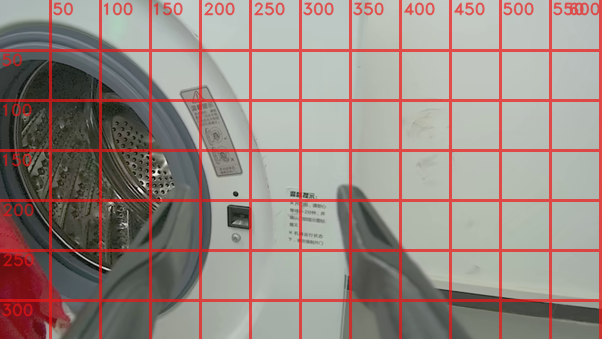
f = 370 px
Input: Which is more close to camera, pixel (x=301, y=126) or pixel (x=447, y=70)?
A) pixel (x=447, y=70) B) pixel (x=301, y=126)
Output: B
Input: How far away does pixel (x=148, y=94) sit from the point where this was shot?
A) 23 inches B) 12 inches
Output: B
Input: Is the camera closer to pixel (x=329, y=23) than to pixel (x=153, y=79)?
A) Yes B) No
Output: A
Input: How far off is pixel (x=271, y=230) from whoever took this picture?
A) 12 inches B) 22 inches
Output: A
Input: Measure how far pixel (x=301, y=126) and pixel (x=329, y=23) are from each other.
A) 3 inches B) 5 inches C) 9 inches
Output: A
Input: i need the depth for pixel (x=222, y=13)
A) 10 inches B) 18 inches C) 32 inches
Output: A
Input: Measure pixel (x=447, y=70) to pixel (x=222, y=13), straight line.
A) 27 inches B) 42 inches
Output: A
